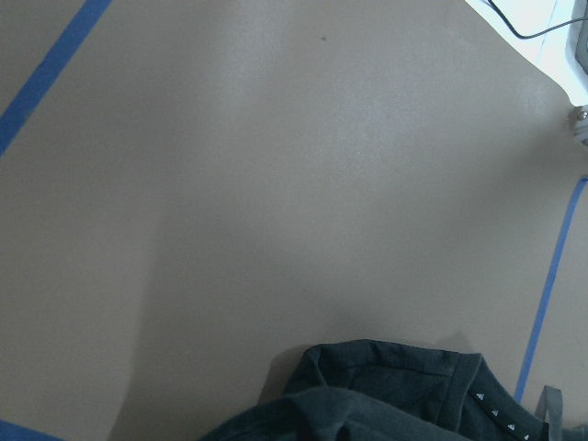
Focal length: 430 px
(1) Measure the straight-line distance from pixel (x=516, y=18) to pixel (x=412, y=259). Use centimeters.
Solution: 41.6cm
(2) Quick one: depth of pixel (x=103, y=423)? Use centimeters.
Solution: 22.0cm
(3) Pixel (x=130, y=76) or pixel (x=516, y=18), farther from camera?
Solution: Pixel (x=516, y=18)
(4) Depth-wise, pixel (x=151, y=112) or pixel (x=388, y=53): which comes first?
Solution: Pixel (x=151, y=112)
